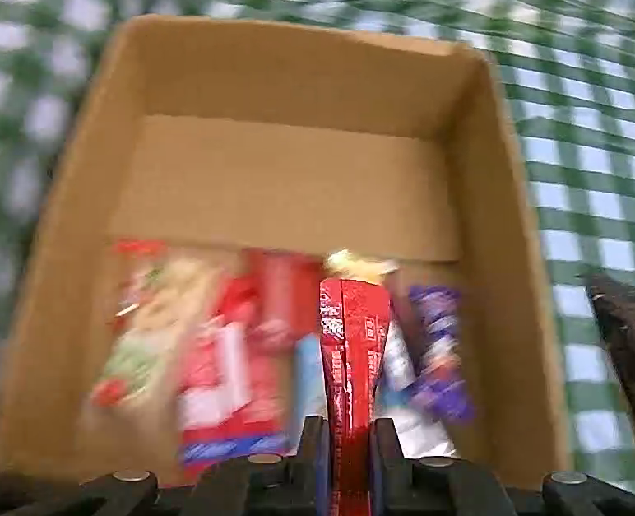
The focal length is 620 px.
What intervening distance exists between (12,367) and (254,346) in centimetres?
16.1

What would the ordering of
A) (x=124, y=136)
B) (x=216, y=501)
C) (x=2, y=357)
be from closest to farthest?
(x=216, y=501) → (x=2, y=357) → (x=124, y=136)

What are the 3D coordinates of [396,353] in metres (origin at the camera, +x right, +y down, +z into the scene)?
(0.051, 0.061, 0.388)

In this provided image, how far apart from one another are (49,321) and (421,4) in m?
0.528

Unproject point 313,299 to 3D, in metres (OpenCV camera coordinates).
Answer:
(-0.003, 0.027, 0.408)

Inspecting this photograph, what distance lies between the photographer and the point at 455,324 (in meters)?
0.391

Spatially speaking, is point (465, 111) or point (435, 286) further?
point (465, 111)

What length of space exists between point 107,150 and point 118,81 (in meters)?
0.052

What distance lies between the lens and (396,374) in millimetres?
379

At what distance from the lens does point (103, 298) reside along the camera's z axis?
40.1 centimetres

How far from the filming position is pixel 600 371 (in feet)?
1.424

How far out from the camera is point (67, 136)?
392 mm

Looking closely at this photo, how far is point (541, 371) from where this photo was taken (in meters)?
0.304

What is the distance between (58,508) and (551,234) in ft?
1.638

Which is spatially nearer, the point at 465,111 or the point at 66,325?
the point at 66,325

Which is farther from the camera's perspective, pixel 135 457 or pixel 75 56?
pixel 75 56

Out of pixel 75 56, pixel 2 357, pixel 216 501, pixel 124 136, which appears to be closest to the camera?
pixel 216 501

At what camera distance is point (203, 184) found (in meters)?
0.467

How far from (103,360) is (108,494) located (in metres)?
0.312

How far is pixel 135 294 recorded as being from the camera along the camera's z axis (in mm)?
404

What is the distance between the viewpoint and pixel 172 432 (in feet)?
1.162

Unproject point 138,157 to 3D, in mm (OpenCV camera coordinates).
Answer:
(-144, -81, 472)

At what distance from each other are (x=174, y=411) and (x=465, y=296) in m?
0.217
